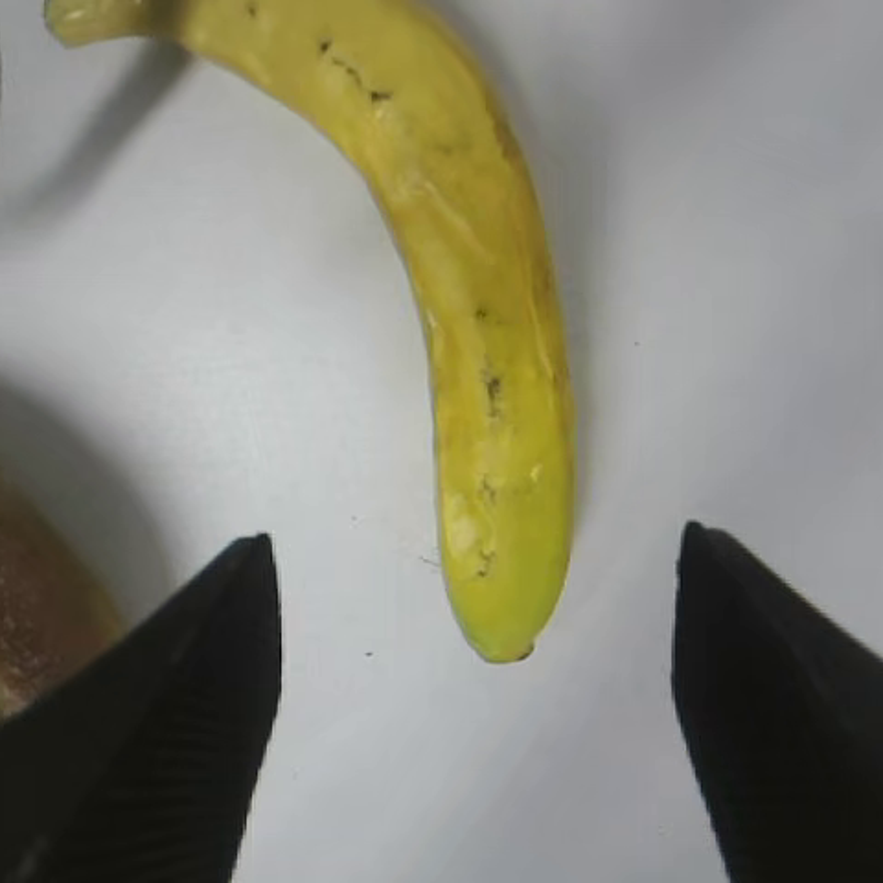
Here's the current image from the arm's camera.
[request] To aim at the banana, where should the TCP go, across and up or down in millimeters?
[reply] Left 17mm, up 58mm
[request] What's the along-axis gap between the gripper tips and the bread in millimeters?
[reply] ~58mm
[request] sideways + vertical offset from gripper axis to the bread
I need it in millimeters.
[reply] Left 99mm, down 45mm
[request] What is the depth gap between the gripper fingertips and the banana, along the approach direction only in millimeters?
[reply] ~96mm
